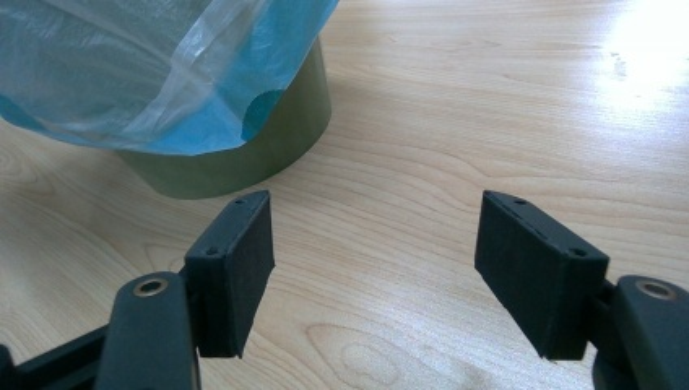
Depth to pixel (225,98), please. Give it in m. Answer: approximately 0.184 m
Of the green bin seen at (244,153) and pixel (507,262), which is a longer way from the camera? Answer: the green bin seen at (244,153)
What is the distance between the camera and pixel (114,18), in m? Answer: approximately 0.159 m
